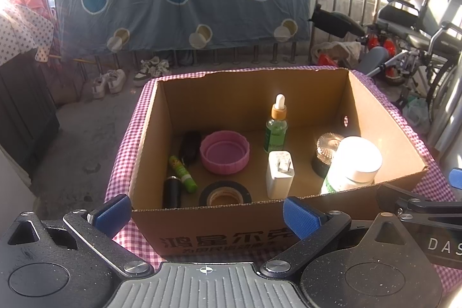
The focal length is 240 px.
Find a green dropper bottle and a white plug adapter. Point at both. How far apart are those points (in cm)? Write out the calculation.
Green dropper bottle: pixel (276, 129), depth ≈ 31.6 cm
White plug adapter: pixel (279, 175), depth ≈ 26.4 cm
Difference across the image ≈ 5.6 cm
Depth difference = 31.6 - 26.4 = 5.2 cm
Distance = √(difference across the image² + depth difference²) = √(5.6² + 5.2²) = 7.6 cm
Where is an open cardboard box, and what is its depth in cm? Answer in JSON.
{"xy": [223, 237], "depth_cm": 21.3}
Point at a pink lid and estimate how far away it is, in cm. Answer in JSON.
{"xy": [224, 151], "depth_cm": 35.0}
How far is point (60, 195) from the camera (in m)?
0.869
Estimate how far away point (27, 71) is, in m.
0.856
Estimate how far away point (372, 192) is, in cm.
17.5
